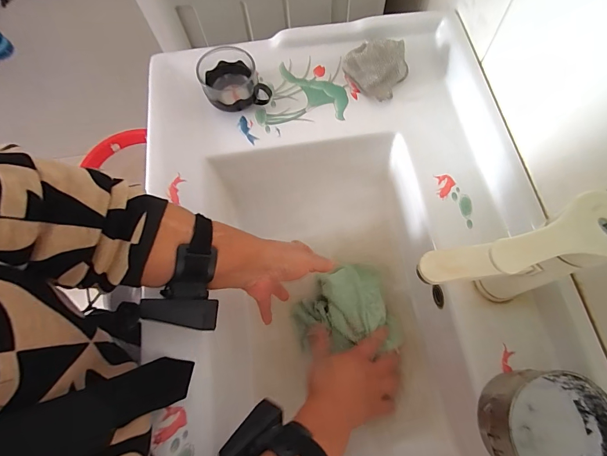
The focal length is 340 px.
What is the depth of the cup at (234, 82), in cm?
48.0
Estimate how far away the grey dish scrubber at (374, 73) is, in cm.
50.8
